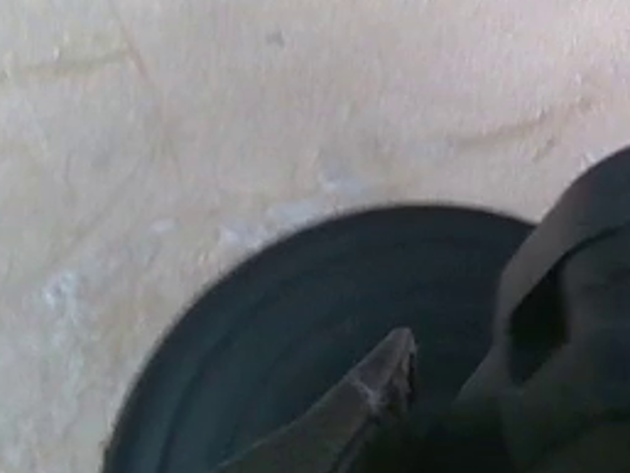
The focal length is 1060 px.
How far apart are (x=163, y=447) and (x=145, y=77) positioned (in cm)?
7.7

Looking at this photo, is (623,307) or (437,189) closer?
(623,307)

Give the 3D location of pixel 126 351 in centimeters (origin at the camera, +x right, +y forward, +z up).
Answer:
(-3.3, 20.8, -2.1)

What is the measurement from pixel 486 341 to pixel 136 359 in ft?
0.211

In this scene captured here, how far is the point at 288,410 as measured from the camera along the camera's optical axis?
7.42 inches

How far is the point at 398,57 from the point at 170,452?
93 millimetres

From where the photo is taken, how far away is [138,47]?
8.97 inches

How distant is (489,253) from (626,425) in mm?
139

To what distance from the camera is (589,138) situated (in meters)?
0.223

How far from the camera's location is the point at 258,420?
0.617ft

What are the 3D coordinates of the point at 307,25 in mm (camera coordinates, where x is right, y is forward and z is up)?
(-1, 230, 45)

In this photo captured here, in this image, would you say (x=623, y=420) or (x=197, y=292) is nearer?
(x=623, y=420)

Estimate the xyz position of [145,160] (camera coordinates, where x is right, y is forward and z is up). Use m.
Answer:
(-0.031, 0.220, 0.015)

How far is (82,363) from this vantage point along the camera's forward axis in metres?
0.208

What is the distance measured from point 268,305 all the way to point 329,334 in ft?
0.040

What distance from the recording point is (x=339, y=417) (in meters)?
0.114

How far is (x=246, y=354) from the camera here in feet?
0.631

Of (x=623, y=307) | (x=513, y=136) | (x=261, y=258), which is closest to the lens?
(x=623, y=307)

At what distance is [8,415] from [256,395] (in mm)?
45

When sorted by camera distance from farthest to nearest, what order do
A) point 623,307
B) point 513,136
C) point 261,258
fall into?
point 513,136
point 261,258
point 623,307

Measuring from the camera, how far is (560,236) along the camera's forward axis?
64 millimetres

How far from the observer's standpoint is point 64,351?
20.8cm

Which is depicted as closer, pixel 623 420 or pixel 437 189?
pixel 623 420
